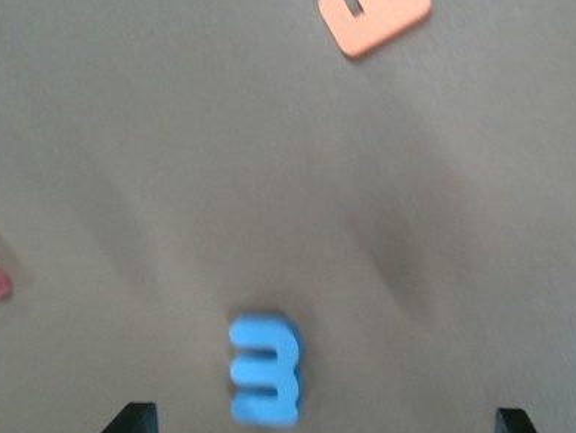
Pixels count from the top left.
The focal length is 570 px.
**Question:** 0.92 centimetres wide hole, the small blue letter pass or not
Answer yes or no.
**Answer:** No

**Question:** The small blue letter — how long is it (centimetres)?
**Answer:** ~3.9 centimetres

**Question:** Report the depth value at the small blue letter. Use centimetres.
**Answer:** ~19.8 centimetres

